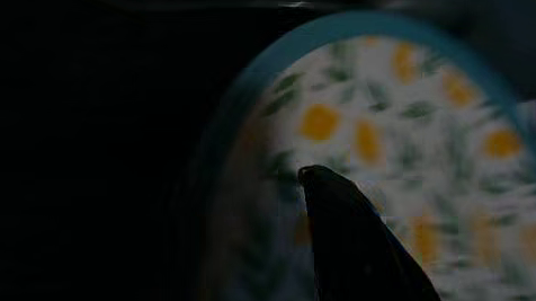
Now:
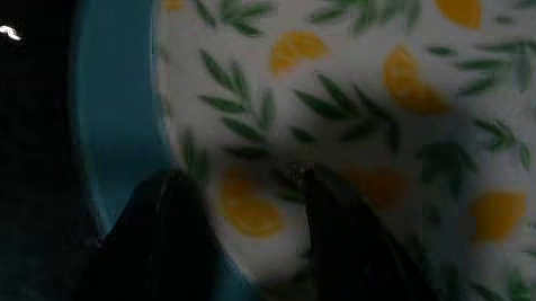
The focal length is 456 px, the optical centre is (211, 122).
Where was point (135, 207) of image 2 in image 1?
on the gripper
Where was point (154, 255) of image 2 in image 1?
on the gripper
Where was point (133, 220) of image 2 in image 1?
on the gripper
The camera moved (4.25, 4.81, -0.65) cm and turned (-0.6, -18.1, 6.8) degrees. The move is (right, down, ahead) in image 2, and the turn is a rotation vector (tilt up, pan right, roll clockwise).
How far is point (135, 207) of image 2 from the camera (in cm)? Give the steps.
Same point in image 1: it moves with the camera, so can't triangulate
Depth by eye ≈ 8.7 cm
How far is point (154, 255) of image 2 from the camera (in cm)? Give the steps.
Same point in image 1: it moves with the camera, so can't triangulate
Depth by eye ≈ 7.8 cm
